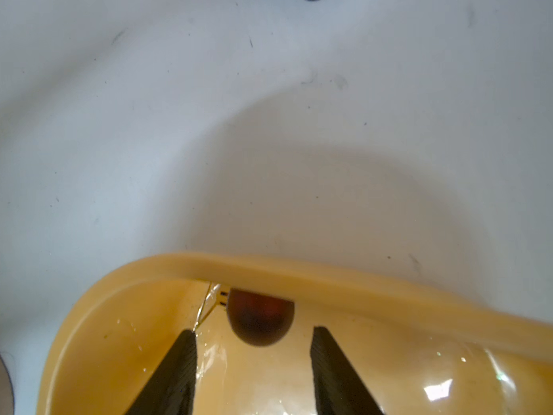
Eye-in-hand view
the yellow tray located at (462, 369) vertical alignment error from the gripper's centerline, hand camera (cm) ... down: 1.3
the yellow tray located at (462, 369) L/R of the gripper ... right
